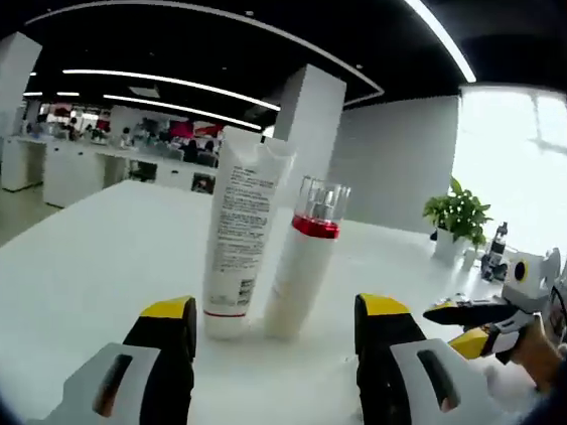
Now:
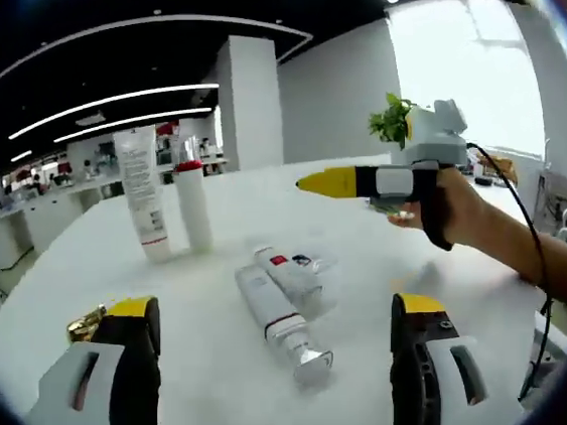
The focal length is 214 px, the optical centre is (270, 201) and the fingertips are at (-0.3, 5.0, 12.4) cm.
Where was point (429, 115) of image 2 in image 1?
[543, 266]
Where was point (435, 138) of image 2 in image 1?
[541, 289]
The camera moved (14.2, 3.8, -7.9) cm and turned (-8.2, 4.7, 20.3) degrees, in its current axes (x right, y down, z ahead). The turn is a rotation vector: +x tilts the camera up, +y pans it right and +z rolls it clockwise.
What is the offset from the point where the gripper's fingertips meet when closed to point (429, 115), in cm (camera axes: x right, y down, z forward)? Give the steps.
Same point in image 1: (543, 266)
Lens distortion: too large to triangulate
Depth by eye: about 16.5 cm
Right of the camera: about 16.7 cm
Down from the camera: about -9.0 cm
From the fingertips = (right, down, depth) - fingertips = (16.7, -9.0, 16.5) - (-0.3, 5.0, 12.4) = (17.0, -14.0, 4.1) cm
If I closed now, would that point be between the fingertips? no
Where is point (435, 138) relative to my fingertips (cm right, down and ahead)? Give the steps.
Same point in image 1: (541, 289)
Lens distortion: too large to triangulate
Depth by eye: about 15.7 cm
Right of the camera: about 16.2 cm
Down from the camera: about -6.2 cm
From the fingertips = (right, down, depth) - fingertips = (16.2, -6.2, 15.7) - (-0.3, 5.0, 12.4) = (16.5, -11.2, 3.3) cm
If I closed now, would that point be between the fingertips? no
